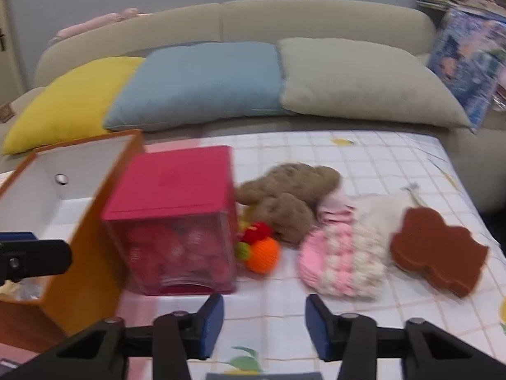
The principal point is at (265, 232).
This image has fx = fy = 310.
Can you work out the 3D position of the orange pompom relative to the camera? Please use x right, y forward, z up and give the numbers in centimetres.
(0.0, 34.7, -3.5)
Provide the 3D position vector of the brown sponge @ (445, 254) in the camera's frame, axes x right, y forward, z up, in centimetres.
(21.2, 31.9, -3.2)
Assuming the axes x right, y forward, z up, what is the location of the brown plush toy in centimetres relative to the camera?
(2.5, 37.8, 3.8)
